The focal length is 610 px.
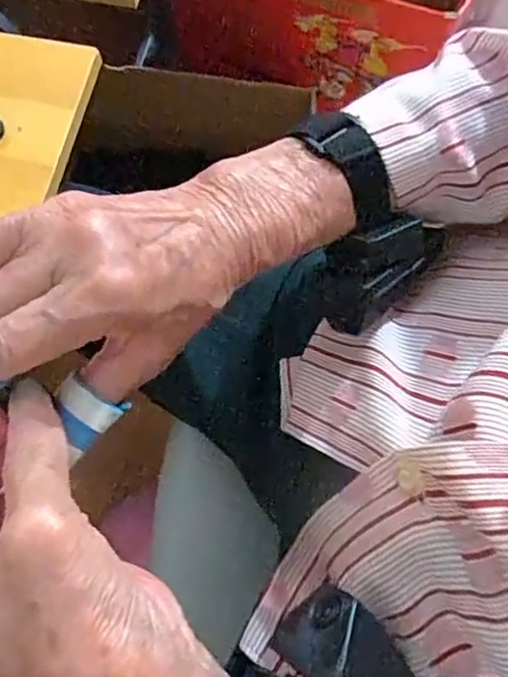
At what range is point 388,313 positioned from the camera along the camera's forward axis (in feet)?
1.024

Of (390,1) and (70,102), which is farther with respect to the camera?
(390,1)

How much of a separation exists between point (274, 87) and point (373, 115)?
0.501 m

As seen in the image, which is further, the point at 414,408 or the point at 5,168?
the point at 5,168

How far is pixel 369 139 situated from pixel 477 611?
192 mm

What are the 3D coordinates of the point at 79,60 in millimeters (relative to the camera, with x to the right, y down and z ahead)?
(-125, -199, 415)

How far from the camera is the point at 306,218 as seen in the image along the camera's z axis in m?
0.260

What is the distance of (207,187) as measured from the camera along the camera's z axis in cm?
25.8

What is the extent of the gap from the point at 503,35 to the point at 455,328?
0.135 meters

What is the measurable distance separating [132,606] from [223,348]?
23.1cm

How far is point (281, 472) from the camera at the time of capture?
390 mm

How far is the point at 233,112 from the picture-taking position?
2.529ft

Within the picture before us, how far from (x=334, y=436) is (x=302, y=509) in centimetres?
10.9

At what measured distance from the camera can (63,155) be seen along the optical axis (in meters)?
0.403

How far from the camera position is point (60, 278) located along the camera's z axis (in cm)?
20.3

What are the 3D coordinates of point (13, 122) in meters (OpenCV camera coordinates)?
(-0.165, -0.149, 0.399)

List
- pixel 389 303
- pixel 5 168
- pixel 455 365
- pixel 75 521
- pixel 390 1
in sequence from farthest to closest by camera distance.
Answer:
1. pixel 390 1
2. pixel 5 168
3. pixel 389 303
4. pixel 455 365
5. pixel 75 521

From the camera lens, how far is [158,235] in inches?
8.83

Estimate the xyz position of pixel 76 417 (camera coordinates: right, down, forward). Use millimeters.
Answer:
(-66, 29, 225)

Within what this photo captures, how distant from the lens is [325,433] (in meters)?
0.296

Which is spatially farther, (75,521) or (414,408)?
(414,408)

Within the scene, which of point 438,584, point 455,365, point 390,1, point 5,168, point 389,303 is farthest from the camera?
point 390,1
